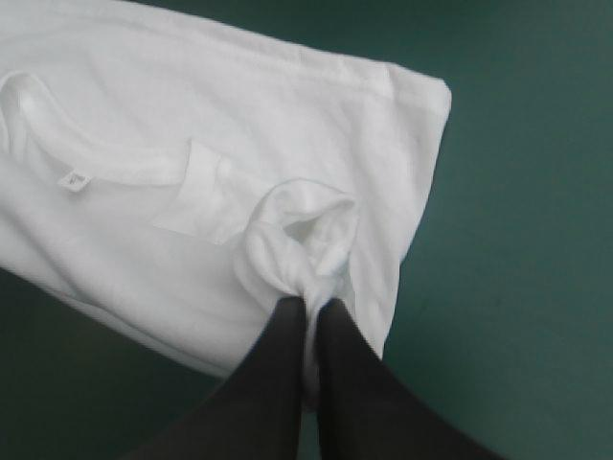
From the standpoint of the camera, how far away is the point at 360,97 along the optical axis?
10.83 inches

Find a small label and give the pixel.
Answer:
[70, 178]

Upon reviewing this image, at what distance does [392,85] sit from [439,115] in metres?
0.032

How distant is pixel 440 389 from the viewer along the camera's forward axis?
241mm

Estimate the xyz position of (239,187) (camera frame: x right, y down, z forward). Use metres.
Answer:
(-0.034, -0.010, 0.242)

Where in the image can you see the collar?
(97, 144)

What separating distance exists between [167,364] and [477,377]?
16.7 centimetres

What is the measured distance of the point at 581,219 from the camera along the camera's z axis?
0.811ft

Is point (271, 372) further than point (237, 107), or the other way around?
point (237, 107)

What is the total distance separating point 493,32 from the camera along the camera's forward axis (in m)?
0.283

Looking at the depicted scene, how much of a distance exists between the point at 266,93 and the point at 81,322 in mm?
176

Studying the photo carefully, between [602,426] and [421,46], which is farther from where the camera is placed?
[421,46]

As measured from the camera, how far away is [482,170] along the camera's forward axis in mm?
264

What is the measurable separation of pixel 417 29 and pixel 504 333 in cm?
18.4

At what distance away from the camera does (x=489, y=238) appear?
25.4 centimetres

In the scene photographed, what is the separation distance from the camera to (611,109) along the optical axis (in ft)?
0.846

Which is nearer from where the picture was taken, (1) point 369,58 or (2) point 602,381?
(2) point 602,381

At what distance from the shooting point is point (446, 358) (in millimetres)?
244

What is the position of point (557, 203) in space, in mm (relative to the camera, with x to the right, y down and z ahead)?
(133, -2, 252)
